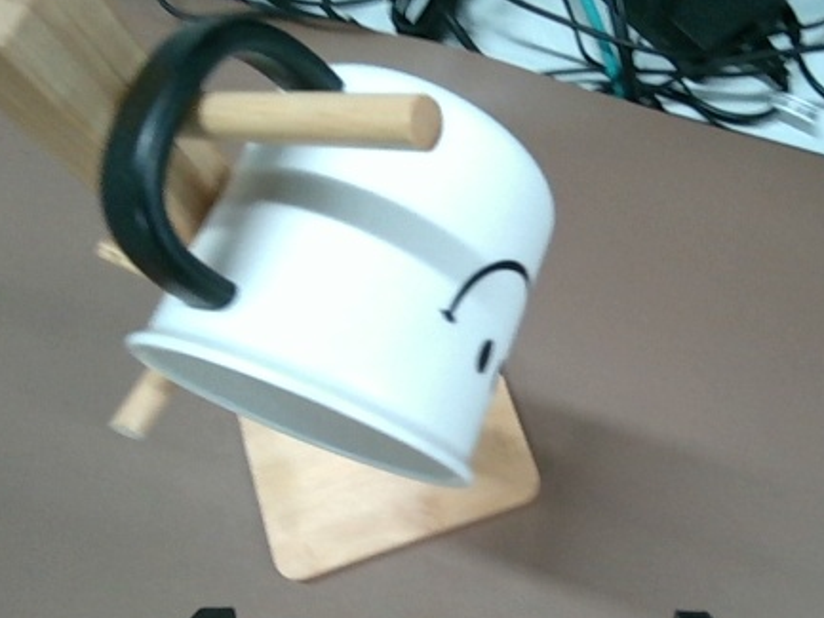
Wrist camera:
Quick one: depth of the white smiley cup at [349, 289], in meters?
0.166
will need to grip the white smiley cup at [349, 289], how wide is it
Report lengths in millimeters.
102
